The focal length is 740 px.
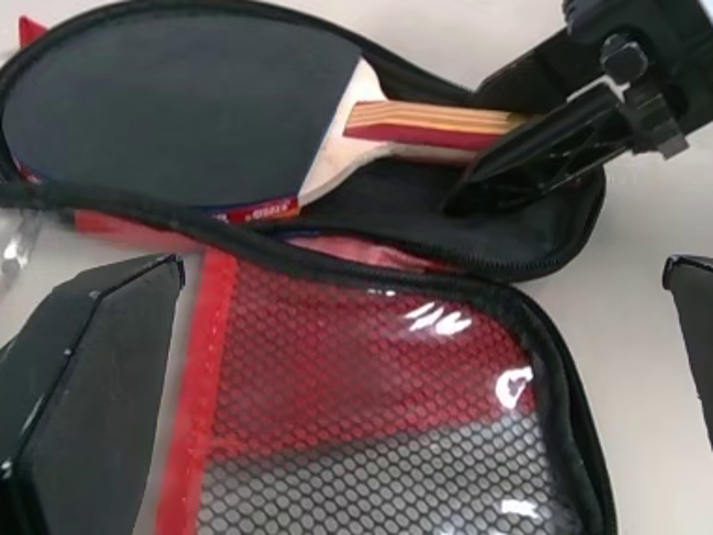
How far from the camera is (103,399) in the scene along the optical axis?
0.245 feet

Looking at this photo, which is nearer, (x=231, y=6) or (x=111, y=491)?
(x=111, y=491)

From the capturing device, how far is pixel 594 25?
240 millimetres

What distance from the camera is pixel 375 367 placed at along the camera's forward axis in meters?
0.237

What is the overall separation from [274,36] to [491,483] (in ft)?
0.837

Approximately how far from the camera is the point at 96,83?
1.118ft

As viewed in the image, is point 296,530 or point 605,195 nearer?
point 296,530

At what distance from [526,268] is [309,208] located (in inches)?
3.35

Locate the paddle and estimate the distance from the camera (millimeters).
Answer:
(189,109), 327 millimeters

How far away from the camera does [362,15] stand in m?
0.410

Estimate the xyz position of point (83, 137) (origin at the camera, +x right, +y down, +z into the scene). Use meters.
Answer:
(-0.116, -0.055, 0.311)

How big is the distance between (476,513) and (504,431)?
0.028 meters

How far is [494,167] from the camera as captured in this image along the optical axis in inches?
10.55

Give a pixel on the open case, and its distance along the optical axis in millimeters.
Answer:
[390, 236], 261 millimeters

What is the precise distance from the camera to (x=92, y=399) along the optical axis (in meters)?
0.072

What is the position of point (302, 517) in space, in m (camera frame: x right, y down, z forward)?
(-0.015, 0.067, 0.203)

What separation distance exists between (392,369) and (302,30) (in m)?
0.213

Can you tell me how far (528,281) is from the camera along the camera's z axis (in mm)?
254

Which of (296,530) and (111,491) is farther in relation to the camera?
(296,530)
